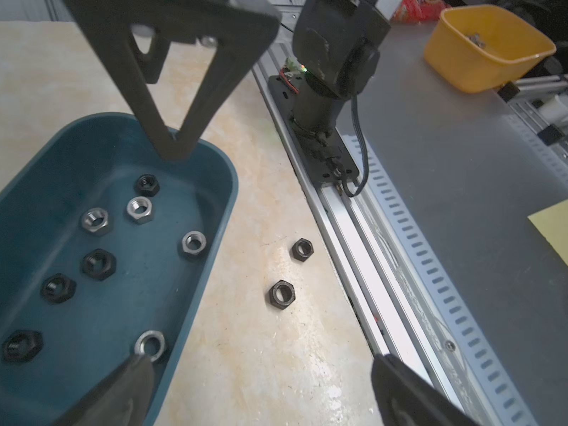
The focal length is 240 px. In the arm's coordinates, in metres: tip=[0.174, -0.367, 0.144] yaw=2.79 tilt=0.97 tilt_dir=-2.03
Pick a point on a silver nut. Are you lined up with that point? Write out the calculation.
Silver nut: at (149, 344)
Spot straight below the gripper: (232, 361)
Offset right in the picture ≈ -0.072 m
Offset up in the picture ≈ 0.012 m
Picture right, in the arm's axes = (cos(yaw), sin(yaw)) = (cos(2.79), sin(2.79)) = (-0.939, 0.344)
Picture up, in the arm's axes = (-sin(yaw), cos(yaw)) = (-0.344, -0.939)
Move = offset right · picture right + offset up · picture up = -0.072 · (-0.939, 0.344) + 0.012 · (-0.344, -0.939) = (0.063, -0.036) m
Target = tip + move = (0.174, -0.367) + (0.063, -0.036) = (0.237, -0.403) m
Length of the move = √(0.063² + (-0.036)²) = 0.073 m
Lined up (within 0.02 m)? 0.073 ≥ 0.02, so no
